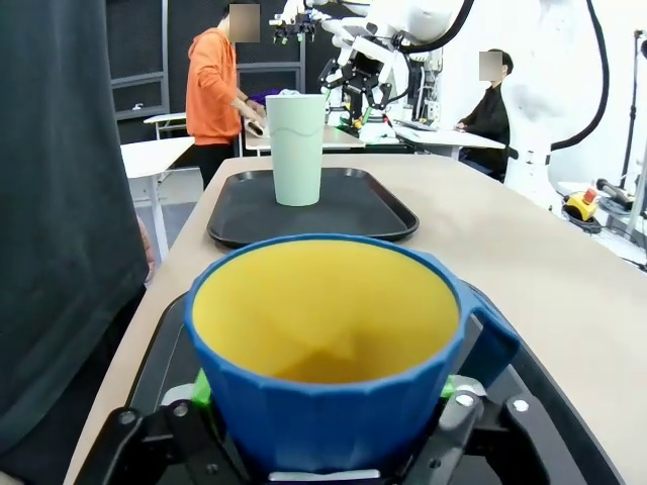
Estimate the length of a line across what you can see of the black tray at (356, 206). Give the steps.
Real size ≈ 25.9 cm
Edge pixels: (213, 210), (400, 202)
Apparent size = sqrt((400 - 213)^2 + (210 - 202)^2) = 187 px
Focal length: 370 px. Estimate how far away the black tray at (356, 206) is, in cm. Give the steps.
Depth = focal length * real size / apparent size = 370 * 25.9 / 187 = 51.2 cm
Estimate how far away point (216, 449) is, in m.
0.079
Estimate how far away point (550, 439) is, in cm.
7.3
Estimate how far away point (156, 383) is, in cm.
20.2
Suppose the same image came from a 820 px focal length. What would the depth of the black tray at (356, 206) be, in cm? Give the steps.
Depth = focal length * real size / apparent size = 820 * 25.9 / 187 = 113.6 cm
